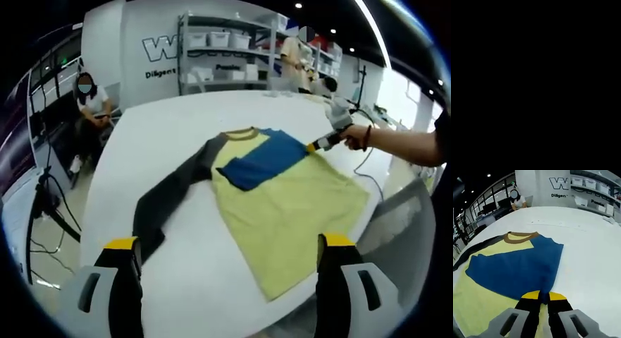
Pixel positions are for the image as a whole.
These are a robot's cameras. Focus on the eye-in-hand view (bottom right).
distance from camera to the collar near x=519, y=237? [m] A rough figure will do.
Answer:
around 0.25 m
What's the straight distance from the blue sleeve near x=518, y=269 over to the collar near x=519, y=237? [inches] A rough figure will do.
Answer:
around 6 in
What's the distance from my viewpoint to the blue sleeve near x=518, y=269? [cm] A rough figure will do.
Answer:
around 15 cm
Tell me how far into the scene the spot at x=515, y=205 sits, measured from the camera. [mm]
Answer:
around 1575 mm
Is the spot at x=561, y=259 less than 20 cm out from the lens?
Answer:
yes
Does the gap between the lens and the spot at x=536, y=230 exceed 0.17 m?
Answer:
yes
